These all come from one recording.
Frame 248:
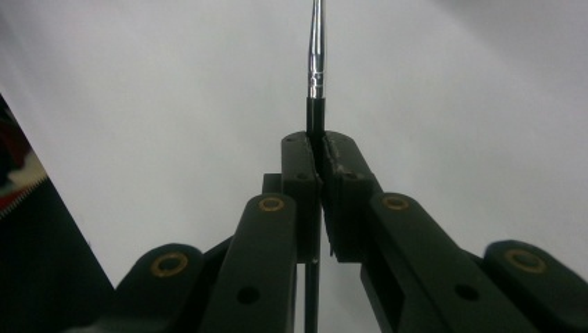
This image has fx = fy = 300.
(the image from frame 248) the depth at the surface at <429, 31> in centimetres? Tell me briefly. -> 15.4 cm from the camera.
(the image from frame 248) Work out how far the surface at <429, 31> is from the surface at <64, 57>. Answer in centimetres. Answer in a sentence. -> I get 26.8 cm.
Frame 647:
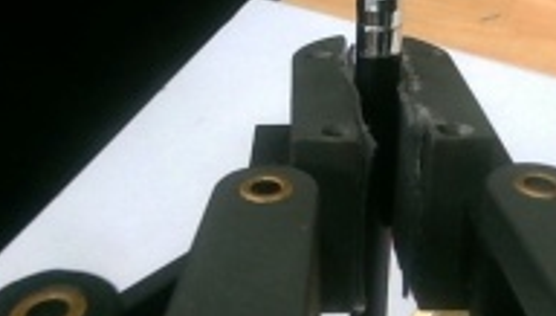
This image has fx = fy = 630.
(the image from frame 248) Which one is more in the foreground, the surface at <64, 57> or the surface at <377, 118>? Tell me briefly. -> The surface at <377, 118>, by the look of it.
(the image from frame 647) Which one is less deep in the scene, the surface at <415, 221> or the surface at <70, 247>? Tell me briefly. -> The surface at <415, 221>.
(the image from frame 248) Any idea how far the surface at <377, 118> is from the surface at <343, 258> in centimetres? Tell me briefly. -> Estimated: 9.7 cm.
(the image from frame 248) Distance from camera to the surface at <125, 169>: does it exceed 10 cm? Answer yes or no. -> yes
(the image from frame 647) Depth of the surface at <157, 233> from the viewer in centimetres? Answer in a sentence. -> The surface at <157, 233> sits about 44.8 cm away.
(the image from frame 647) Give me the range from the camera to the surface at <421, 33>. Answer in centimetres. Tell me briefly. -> Roughly 46.6 cm.
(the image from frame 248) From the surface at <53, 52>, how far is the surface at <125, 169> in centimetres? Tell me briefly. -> ~12.7 cm
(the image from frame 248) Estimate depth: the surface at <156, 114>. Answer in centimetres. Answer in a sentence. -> I'd estimate 20.7 cm.
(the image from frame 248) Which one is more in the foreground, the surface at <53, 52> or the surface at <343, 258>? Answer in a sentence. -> Pretty sure it's the surface at <343, 258>.
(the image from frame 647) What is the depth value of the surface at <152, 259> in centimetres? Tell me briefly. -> Close to 43.5 cm.
